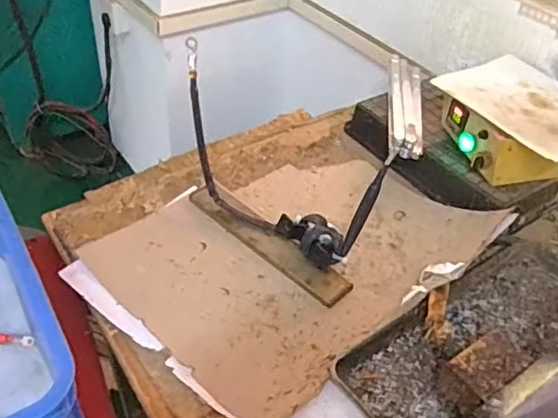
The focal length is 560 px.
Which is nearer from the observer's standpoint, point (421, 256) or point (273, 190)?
point (421, 256)

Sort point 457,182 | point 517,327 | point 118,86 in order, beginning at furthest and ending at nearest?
point 118,86
point 457,182
point 517,327

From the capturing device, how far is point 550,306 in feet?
2.510

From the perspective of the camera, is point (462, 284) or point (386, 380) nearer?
point (386, 380)

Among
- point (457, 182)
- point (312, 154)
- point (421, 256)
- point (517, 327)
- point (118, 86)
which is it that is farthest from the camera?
point (118, 86)

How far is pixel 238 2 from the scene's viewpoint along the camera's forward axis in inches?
58.98

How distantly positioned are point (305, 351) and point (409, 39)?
0.794 metres

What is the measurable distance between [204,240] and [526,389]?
19.08 inches

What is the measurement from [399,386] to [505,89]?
1.792ft

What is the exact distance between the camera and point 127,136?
196.2 cm

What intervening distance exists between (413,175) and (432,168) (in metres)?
0.035

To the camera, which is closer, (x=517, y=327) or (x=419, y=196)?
(x=517, y=327)

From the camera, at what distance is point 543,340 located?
0.723 meters

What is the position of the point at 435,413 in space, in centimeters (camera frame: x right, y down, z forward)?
(17.8, 23.2, 63.3)

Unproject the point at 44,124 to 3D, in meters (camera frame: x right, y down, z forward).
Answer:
(-0.874, -0.315, 2.075)

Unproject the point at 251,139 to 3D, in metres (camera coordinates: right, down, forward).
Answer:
(-0.052, -0.130, 1.036)

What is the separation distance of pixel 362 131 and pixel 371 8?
1.315 ft

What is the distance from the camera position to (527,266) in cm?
81.9

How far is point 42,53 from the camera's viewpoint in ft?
6.203

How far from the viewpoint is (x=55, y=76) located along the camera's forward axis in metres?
1.976

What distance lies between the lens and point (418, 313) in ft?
2.365

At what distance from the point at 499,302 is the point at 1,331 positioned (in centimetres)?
69.2

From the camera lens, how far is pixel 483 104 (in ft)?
2.893
